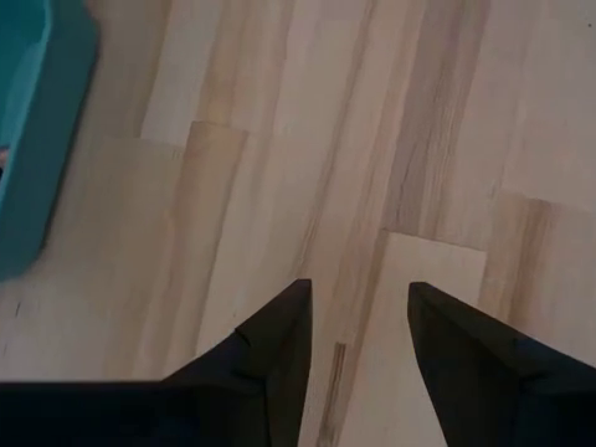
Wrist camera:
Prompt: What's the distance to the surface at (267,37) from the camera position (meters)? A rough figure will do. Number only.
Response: 0.18

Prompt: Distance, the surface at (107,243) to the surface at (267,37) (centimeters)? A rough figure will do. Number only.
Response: 12

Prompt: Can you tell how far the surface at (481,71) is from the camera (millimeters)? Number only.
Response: 169

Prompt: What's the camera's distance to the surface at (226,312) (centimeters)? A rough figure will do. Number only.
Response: 18

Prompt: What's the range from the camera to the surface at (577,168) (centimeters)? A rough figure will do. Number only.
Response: 16

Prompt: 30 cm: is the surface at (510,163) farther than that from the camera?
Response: no

